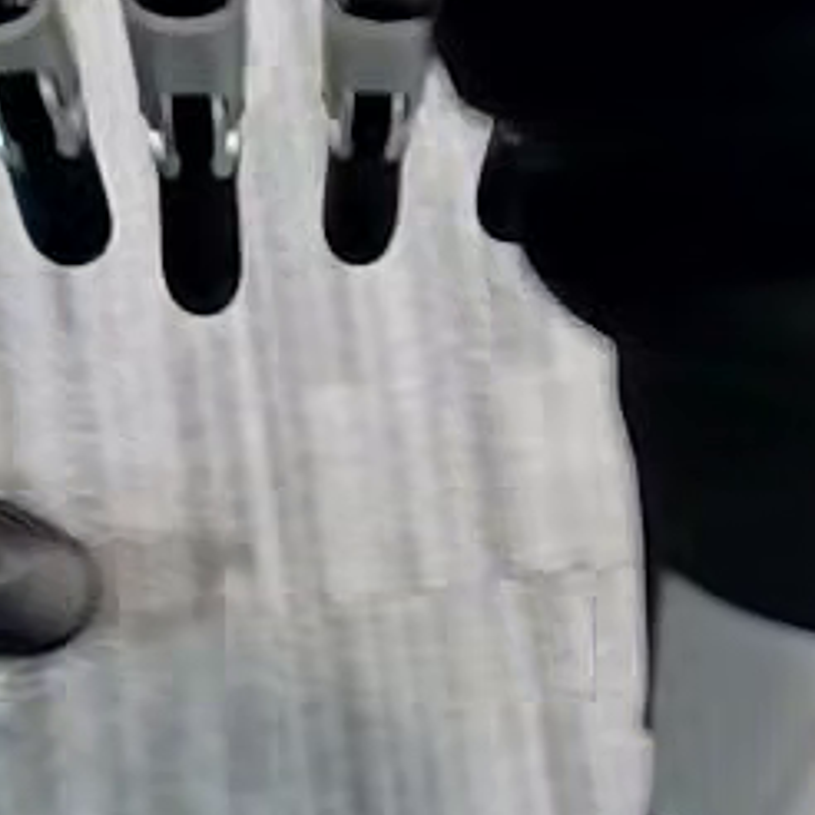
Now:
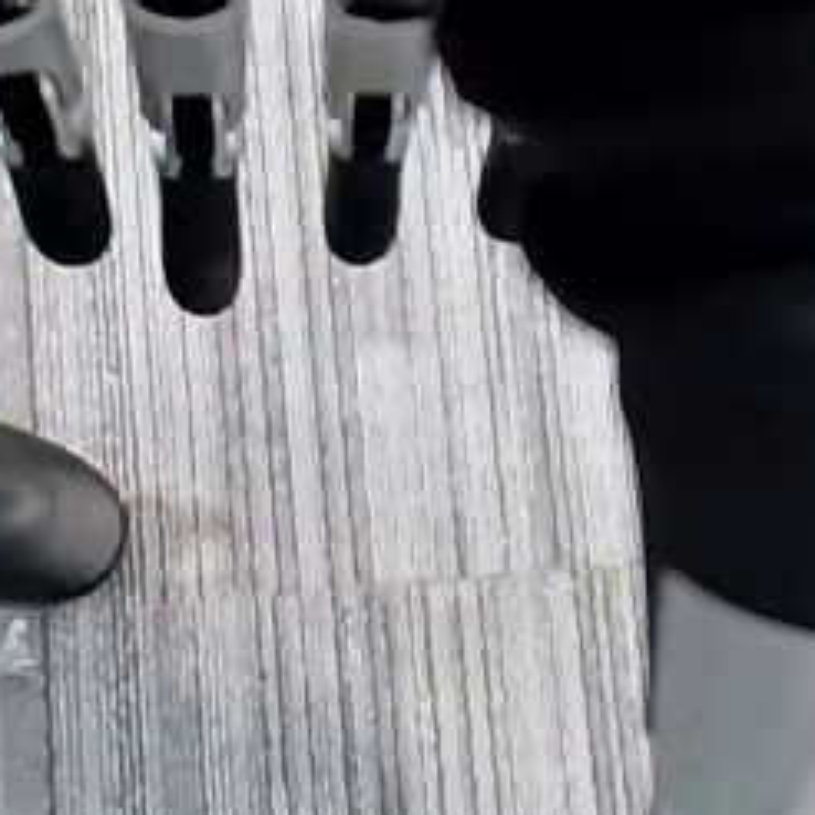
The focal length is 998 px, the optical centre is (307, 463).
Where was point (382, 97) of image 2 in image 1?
on the gripper
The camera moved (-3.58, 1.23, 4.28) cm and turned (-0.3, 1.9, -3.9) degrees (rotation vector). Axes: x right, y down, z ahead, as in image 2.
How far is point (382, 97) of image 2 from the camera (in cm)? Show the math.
Match in image 1: it moves with the camera, so can't triangulate
Depth by eye: about 14.8 cm
